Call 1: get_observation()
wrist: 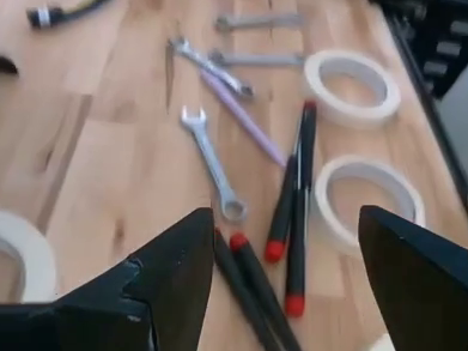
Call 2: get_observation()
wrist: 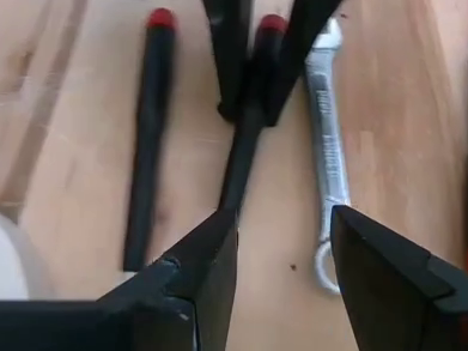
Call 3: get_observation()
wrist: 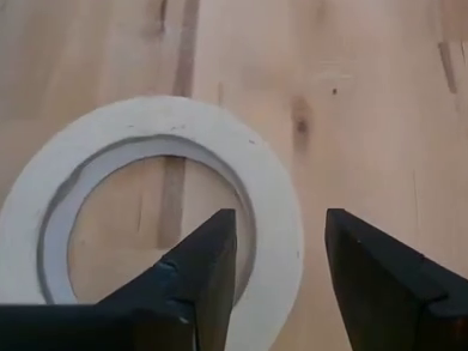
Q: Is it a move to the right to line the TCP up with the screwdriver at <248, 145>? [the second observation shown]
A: No
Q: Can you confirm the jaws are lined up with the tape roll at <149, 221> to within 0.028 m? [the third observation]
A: No
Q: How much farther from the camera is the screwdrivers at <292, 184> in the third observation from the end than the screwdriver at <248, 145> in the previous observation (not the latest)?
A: 0.189 m
